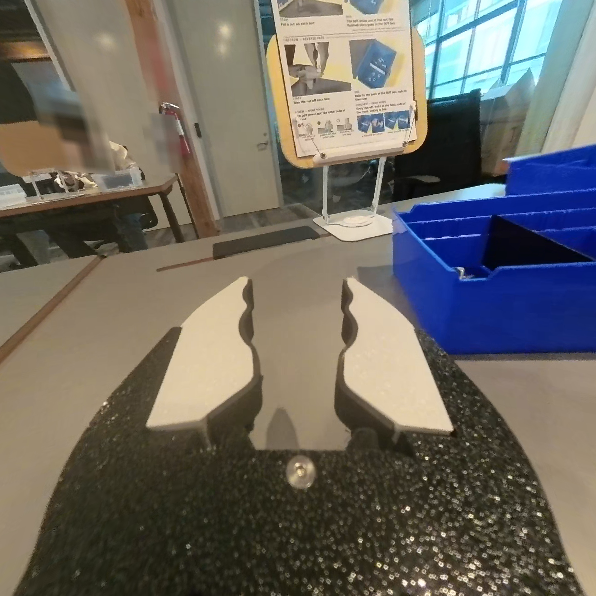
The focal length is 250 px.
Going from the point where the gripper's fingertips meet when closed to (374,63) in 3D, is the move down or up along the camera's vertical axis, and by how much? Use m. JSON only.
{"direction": "up", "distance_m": 0.470}

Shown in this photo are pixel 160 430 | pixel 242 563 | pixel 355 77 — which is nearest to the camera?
pixel 242 563

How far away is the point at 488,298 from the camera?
20.6cm

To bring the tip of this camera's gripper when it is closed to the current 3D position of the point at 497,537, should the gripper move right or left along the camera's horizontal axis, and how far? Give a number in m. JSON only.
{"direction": "right", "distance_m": 0.033}

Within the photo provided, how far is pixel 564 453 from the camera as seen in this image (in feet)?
0.566

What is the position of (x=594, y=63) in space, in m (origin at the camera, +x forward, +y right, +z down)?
(2.752, 3.267, -2.584)

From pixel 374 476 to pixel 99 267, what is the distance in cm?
71.8

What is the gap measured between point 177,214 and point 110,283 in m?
3.623

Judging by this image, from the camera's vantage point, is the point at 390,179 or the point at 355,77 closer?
the point at 355,77

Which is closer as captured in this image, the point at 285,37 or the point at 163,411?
the point at 163,411

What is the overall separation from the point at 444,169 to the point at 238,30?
3.284 metres

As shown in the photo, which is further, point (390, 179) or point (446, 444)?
point (390, 179)

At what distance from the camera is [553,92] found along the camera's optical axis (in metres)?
2.995

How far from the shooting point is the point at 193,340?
86mm

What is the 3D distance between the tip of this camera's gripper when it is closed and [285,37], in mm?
577

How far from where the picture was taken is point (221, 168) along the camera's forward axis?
3519mm

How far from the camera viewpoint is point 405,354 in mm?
82

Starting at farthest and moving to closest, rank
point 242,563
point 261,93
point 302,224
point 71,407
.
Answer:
point 261,93, point 302,224, point 71,407, point 242,563

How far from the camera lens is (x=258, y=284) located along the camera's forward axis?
427mm

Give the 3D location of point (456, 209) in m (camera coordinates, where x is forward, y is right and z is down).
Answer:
(0.360, 0.228, -0.127)

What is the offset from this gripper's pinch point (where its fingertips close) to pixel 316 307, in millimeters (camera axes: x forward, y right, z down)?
(207, 25, 23)

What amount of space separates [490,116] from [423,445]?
15.656ft

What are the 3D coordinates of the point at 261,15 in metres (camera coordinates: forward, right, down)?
(2.962, -0.432, -3.348)

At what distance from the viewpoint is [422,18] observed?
4525 mm

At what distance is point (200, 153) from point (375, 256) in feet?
11.922

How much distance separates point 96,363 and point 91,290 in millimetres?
255

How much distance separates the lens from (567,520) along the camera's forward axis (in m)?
0.144
